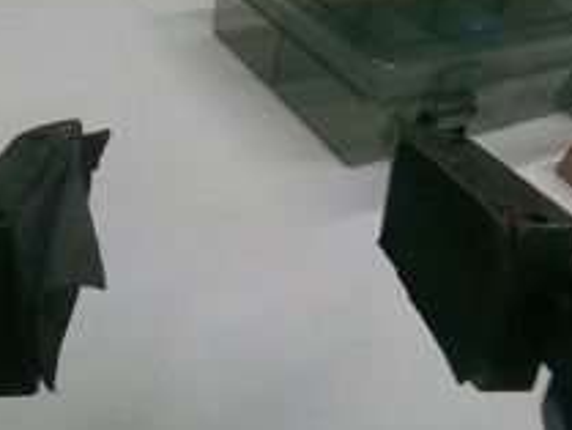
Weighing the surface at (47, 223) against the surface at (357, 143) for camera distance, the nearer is the surface at (47, 223).
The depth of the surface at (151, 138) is 242 millimetres.
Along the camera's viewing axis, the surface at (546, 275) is 85 millimetres out.
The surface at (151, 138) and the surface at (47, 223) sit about 160 millimetres from each other.
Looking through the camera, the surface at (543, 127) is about 312 millimetres away.
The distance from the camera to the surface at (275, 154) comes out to 250 millimetres.
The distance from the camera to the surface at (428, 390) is 181 millimetres.
